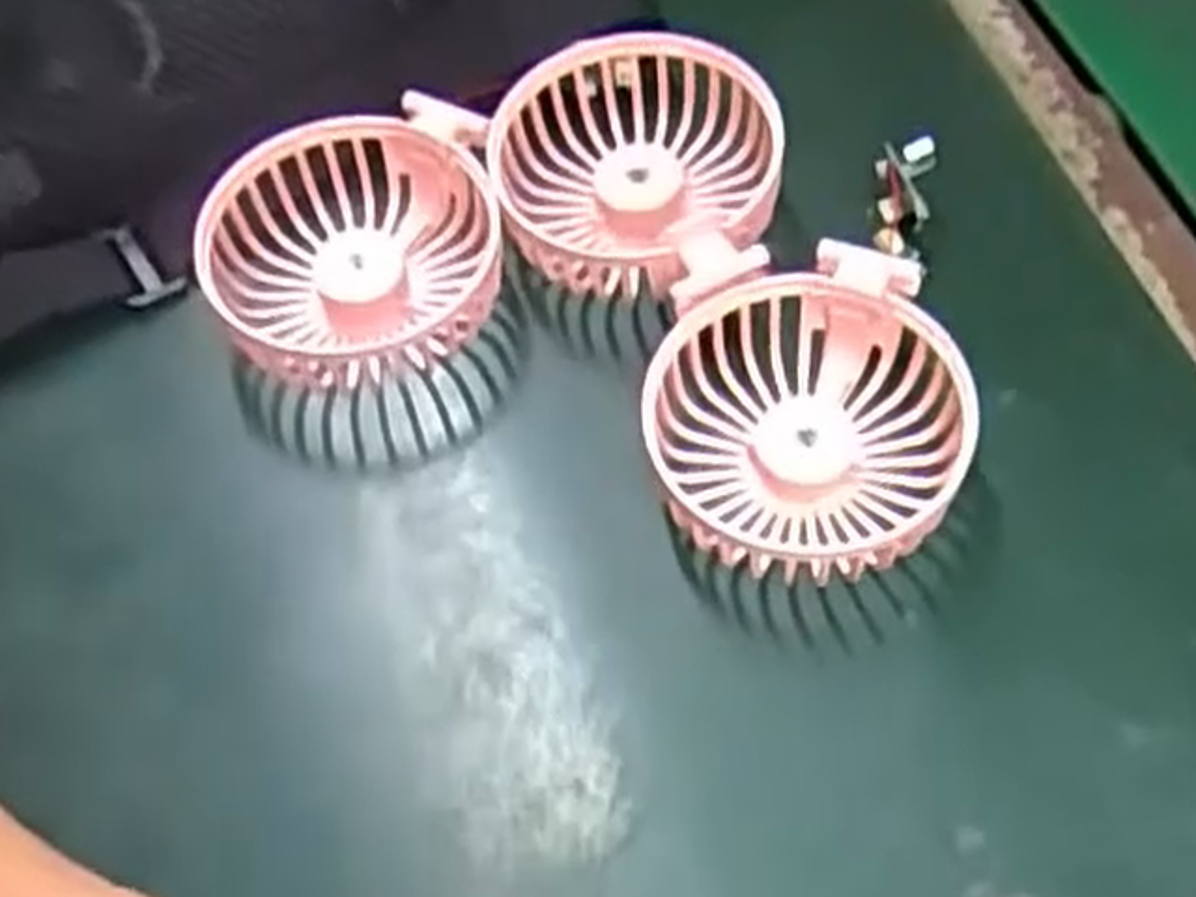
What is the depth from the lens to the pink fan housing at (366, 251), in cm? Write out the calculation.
Edge pixels: (192, 251), (504, 251)
Actual span parallel to the image plane ≈ 9.6 cm
Apparent span = 504 − 192 = 312 px
Focal length ≈ 1470 px
Distance from the camera = focal length × actual span ÷ apparent span = 1470 × 9.6 ÷ 312 = 45.2 cm
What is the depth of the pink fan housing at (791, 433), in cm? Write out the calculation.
Edge pixels: (826, 241), (826, 586)
Actual span parallel to the image plane ≈ 9.7 cm
Apparent span = 586 − 241 = 345 px
Distance from the camera = focal length × actual span ÷ apparent span = 1470 × 9.7 ÷ 345 = 41.3 cm
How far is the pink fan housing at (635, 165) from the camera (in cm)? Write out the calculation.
Edge pixels: (486, 165), (783, 165)
Actual span parallel to the image plane ≈ 9.4 cm
Apparent span = 783 − 486 = 297 px
Distance from the camera = focal length × actual span ÷ apparent span = 1470 × 9.4 ÷ 297 = 46.5 cm
